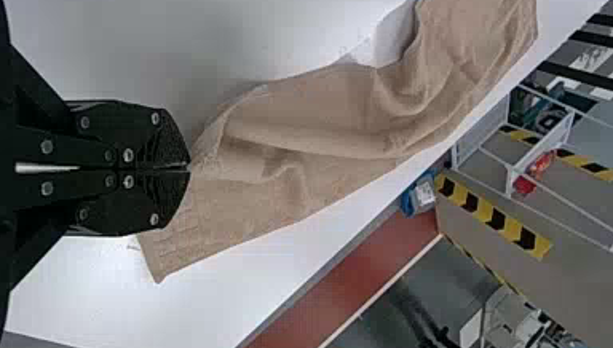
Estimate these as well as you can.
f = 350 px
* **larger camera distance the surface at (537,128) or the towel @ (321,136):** The surface at (537,128)
